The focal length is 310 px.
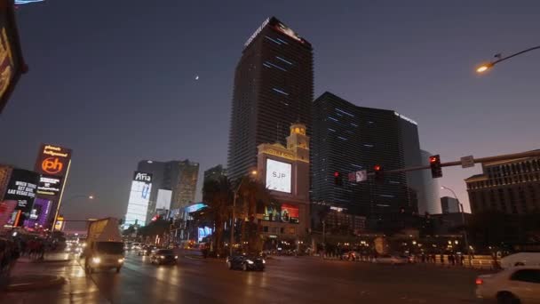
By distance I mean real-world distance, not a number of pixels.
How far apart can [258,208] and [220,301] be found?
48143 millimetres

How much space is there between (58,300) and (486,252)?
307 feet

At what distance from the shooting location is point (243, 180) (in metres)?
55.3

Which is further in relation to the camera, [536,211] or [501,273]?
[536,211]

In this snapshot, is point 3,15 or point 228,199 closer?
point 3,15

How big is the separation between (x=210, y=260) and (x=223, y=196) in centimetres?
1113

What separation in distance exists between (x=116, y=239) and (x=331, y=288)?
1785 centimetres

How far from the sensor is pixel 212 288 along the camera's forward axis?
50.0 ft

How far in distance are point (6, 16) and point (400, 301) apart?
68.5ft

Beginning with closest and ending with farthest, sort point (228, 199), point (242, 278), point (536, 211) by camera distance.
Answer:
point (242, 278) → point (228, 199) → point (536, 211)

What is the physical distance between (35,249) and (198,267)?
2288 cm

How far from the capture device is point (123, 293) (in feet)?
43.2

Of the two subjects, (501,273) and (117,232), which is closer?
(501,273)

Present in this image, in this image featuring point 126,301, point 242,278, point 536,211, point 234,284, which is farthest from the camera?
point 536,211

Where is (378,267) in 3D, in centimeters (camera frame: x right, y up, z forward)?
(1473, -1557, 4247)

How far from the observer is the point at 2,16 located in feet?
43.7

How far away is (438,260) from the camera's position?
62031 mm

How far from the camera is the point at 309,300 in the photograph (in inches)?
481

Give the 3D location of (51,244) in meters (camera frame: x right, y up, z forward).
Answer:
(-42.27, -17.75, 60.56)

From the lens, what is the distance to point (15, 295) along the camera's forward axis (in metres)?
12.1

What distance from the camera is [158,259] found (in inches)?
1225

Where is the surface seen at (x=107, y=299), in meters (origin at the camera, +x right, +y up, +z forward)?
(-6.08, -5.48, 11.70)

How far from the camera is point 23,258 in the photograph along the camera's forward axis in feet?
116
